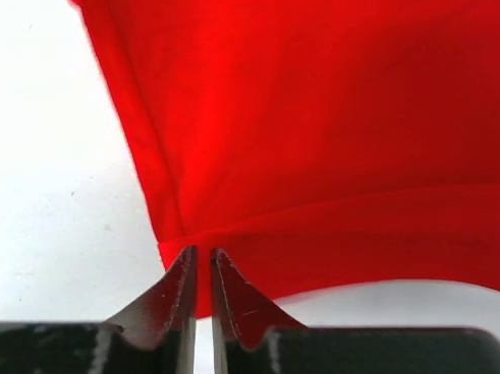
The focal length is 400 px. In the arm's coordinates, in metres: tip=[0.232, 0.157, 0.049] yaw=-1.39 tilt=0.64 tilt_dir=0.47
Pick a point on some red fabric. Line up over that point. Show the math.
Red fabric: at (325, 115)
Going straight down, the gripper lands at: (217, 231)
Error right in the image ≈ 0.043 m
Error up in the image ≈ 0.050 m
Image right, in the arm's axes = (cos(yaw), sin(yaw)) = (cos(-1.39), sin(-1.39)) = (0.180, -0.984)
Image up, in the arm's axes = (-sin(yaw), cos(yaw)) = (0.984, 0.180)
Move = error right · image right + error up · image up = 0.043 · (0.180, -0.984) + 0.050 · (0.984, 0.180) = (0.057, -0.033) m
Target = tip + move = (0.232, 0.157) + (0.057, -0.033) = (0.289, 0.124) m
Distance to move = √(0.057² + (-0.033)²) = 0.066 m
Lined up already (within 0.02 m)? 0.066 ≥ 0.02, so no
